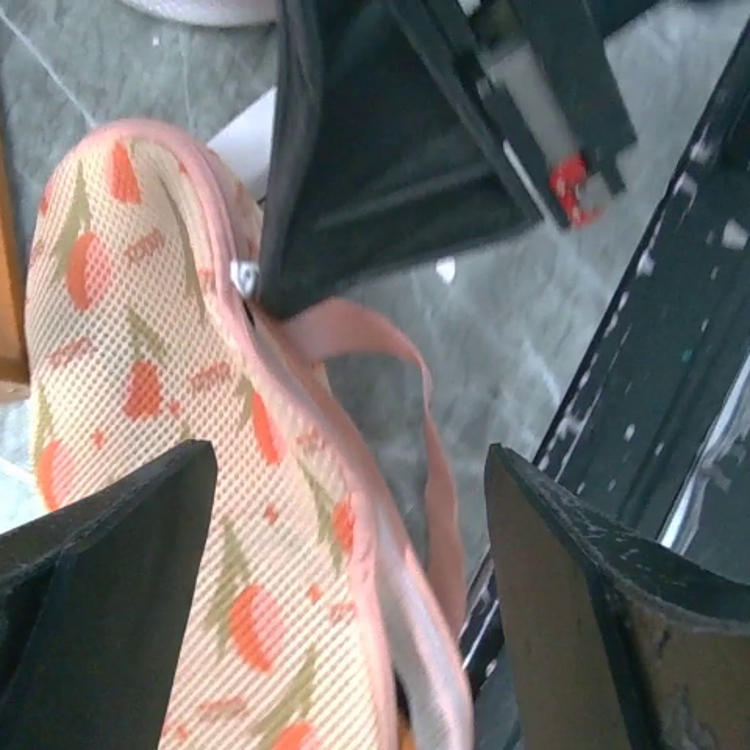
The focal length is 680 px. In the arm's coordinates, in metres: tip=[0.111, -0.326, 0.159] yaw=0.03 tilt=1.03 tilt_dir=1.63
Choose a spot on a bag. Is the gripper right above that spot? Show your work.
Bag: pixel (169, 366)
Going straight down, the gripper lands at: (361, 461)
Error right in the image ≈ -0.074 m
Error up in the image ≈ 0.035 m
Image right, in the arm's axes = (cos(yaw), sin(yaw)) = (cos(0.03), sin(0.03)) = (1.000, 0.030)
Image up, in the arm's axes = (-sin(yaw), cos(yaw)) = (-0.030, 1.000)
Move = error right · image right + error up · image up = -0.074 · (1.000, 0.030) + 0.035 · (-0.030, 1.000) = (-0.075, 0.033) m
Goal = tip + move = (0.111, -0.326) + (-0.075, 0.033) = (0.036, -0.293) m
Length of the move = √((-0.075)² + 0.033²) = 0.082 m
Lined up (within 0.02 m)? 0.082 ≥ 0.02, so no
